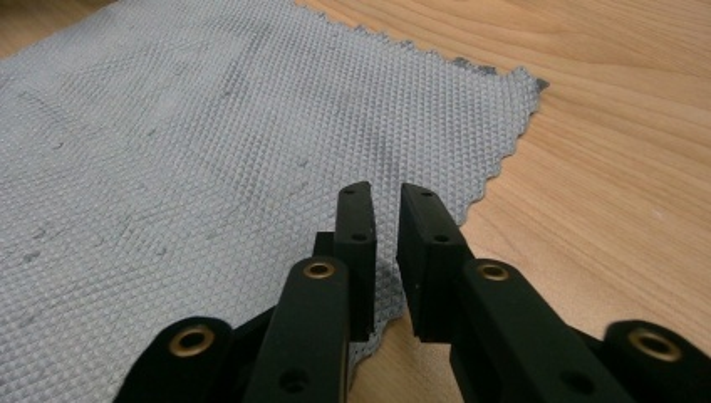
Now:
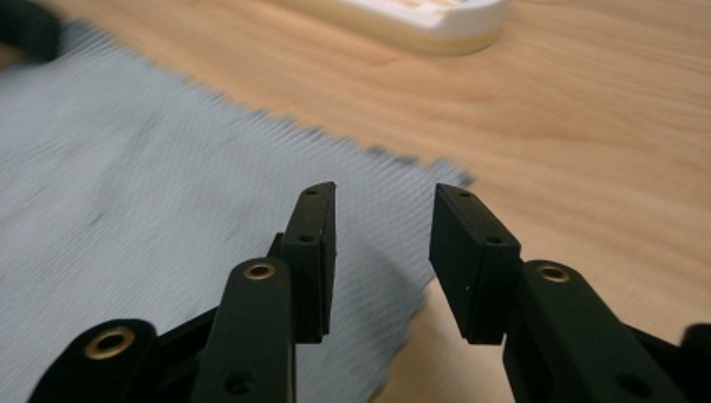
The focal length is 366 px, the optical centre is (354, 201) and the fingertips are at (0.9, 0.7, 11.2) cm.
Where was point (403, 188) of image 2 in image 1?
[485, 91]
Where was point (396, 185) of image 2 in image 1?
[479, 89]
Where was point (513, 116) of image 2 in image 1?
[584, 46]
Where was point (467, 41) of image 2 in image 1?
out of view
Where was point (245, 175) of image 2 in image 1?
[347, 73]
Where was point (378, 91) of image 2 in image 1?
[461, 19]
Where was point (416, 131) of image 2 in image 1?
[495, 50]
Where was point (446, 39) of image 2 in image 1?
out of view
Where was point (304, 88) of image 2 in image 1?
[396, 12]
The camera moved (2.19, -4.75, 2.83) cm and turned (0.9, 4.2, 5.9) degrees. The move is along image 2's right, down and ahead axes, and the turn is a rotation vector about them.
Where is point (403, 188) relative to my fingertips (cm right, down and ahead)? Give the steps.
In image 1: (485, 91)
Lens distortion: small
Corrected for the turn = (485, 91) rotated by (-0.9, -4.2, -5.9) degrees = (444, 88)
Disparity in y = 88 - 188 = -100 px
Pixels from centre = 88 - 201 = -113 px
Depth = (focal length · move down - pixels from centre · move ahead) / disparity = (366 · (-4.75) - (-113) · 2.83) / (-100) = (-1738.5 - (-319.79)) / (-100) = -1418.71 / (-100) = 14.2 cm
Right of the camera = (x - centre x) · depth / focal length = (403 - 354) · 14.2 / 366 = 1.9 cm
Down from the camera = (y - centre y) · depth / focal length = (188 - 201) · 14.2 / 366 = -0.5 cm
From the fingertips = (right, down, depth) - fingertips = (1.9, -0.5, 14.2) - (0.9, 0.7, 11.2) = (1.0, -1.2, 3.0) cm
If I closed now, would that point be between the fingertips? no
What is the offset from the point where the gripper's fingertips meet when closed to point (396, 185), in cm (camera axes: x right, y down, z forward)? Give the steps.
In image 1: (479, 89)
Lens distortion: small
Corrected for the turn = (479, 89) rotated by (-0.9, -4.2, -5.9) degrees = (438, 87)
Disparity in y = 87 - 185 = -98 px
Pixels from centre = 87 - 201 = -114 px
Depth = (focal length · move down - pixels from centre · move ahead) / disparity = (366 · (-4.75) - (-114) · 2.83) / (-98) = (-1738.5 - (-322.62)) / (-98) = -1415.88 / (-98) = 14.4 cm
Right of the camera = (x - centre x) · depth / focal length = (396 - 354) · 14.4 / 366 = 1.7 cm
Down from the camera = (y - centre y) · depth / focal length = (185 - 201) · 14.4 / 366 = -0.6 cm
From the fingertips = (right, down, depth) - fingertips = (1.7, -0.6, 14.4) - (0.9, 0.7, 11.2) = (0.8, -1.3, 3.2) cm
If I closed now, would that point be between the fingertips? no
